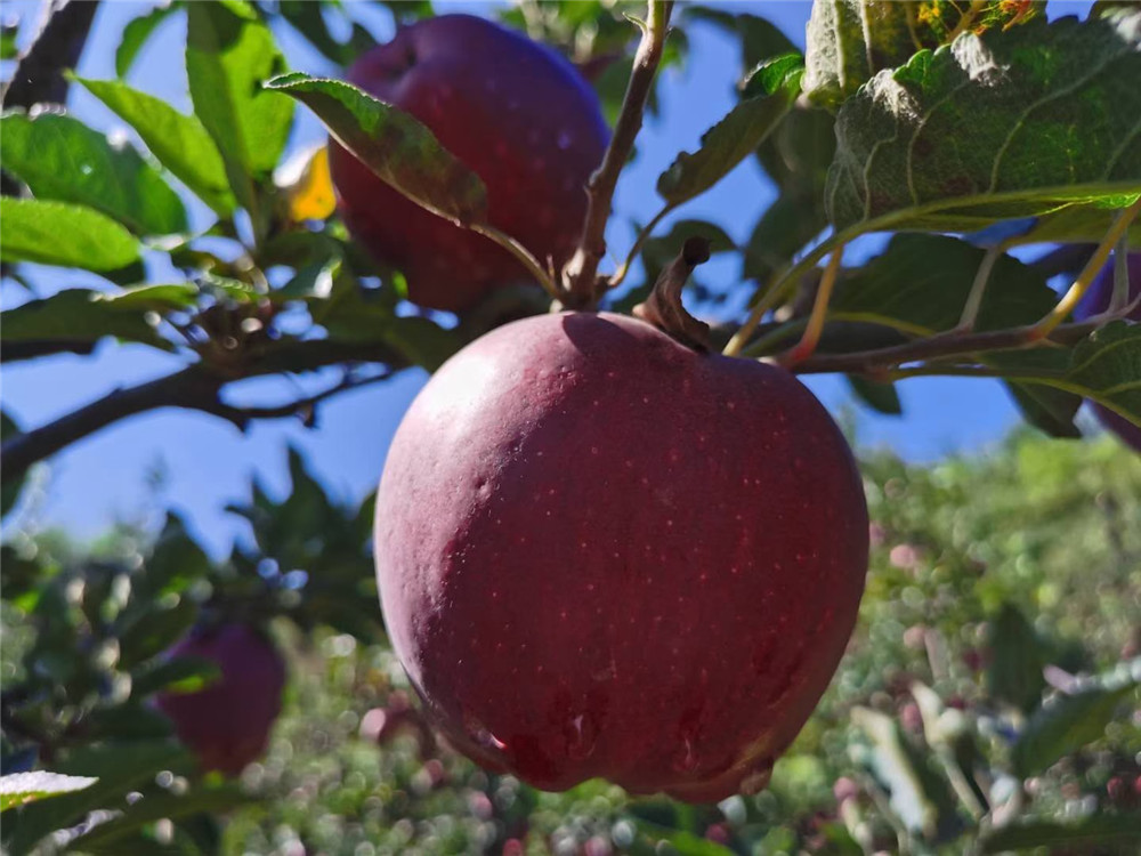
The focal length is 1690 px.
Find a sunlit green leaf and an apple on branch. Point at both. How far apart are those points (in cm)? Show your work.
Sunlit green leaf: at (171, 140), depth ≈ 38.4 cm
Apple on branch: at (617, 552), depth ≈ 27.8 cm
Offset across the image ≈ 13.0 cm
Depth offset = 38.4 - 27.8 = 10.6 cm
Distance = sqrt(offset across the image^2 + depth offset^2) = sqrt(13.0^2 + 10.6^2) = 16.8 cm
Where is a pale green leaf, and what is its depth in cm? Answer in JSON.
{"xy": [391, 147], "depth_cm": 30.3}
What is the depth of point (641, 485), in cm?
28.0
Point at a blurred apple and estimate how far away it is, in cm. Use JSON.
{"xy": [487, 136], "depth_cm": 36.6}
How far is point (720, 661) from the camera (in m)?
0.282
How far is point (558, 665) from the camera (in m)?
0.279
